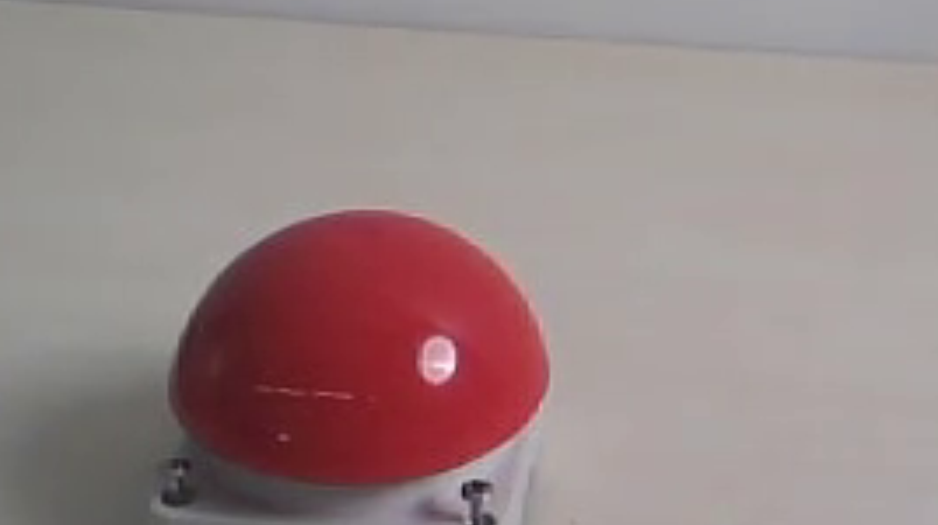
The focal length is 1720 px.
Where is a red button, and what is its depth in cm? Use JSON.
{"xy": [358, 355], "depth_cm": 38.8}
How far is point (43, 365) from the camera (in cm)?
50.0
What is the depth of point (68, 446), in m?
0.467
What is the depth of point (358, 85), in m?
0.677
